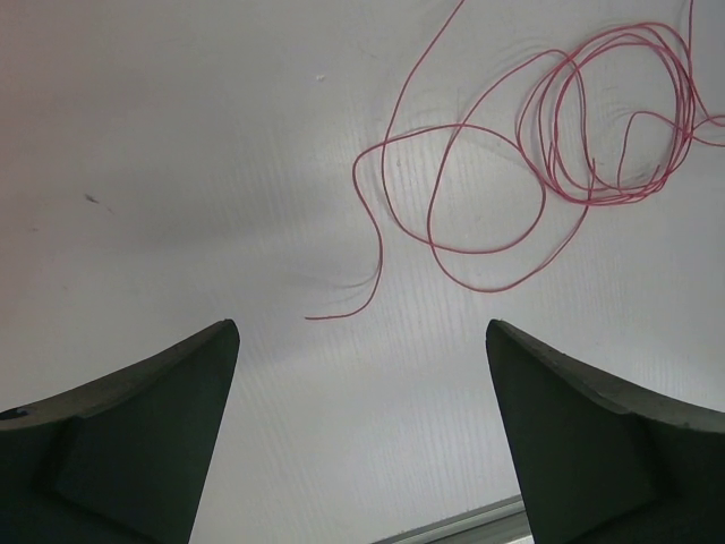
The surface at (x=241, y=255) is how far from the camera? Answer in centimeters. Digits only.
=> 25.2
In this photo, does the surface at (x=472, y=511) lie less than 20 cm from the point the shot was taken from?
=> No
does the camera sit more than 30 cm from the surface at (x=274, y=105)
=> No
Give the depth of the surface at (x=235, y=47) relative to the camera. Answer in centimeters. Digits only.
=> 22.3
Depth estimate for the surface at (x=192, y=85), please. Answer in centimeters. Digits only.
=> 22.5
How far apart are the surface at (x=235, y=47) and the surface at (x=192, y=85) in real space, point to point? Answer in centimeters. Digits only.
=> 2.9
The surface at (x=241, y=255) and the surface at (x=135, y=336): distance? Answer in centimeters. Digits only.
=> 7.7
